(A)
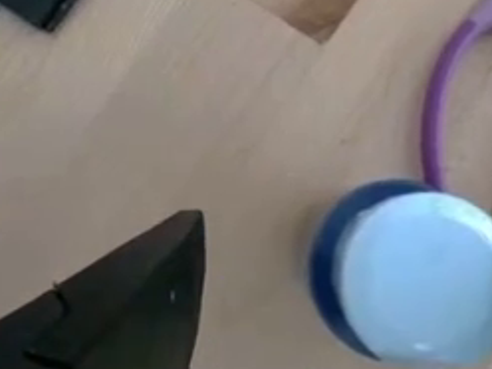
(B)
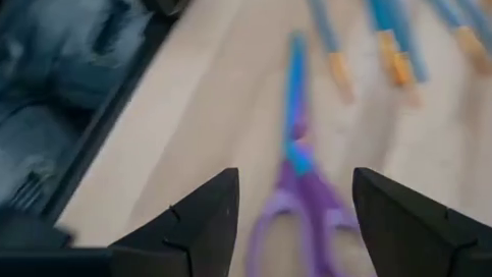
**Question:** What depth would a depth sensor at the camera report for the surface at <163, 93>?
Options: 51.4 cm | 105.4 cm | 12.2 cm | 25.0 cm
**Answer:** 25.0 cm

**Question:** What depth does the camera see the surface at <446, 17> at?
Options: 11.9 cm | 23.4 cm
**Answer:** 23.4 cm

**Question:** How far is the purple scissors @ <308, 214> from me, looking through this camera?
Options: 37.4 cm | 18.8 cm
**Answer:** 18.8 cm

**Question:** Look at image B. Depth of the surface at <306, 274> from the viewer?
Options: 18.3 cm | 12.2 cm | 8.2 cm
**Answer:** 18.3 cm

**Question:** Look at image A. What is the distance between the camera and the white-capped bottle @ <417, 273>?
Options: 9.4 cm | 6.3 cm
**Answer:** 9.4 cm

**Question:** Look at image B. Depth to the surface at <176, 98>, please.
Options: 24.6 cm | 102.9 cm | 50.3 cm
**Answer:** 24.6 cm

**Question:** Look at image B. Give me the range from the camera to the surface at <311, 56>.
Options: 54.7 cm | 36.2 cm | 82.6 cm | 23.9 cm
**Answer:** 23.9 cm

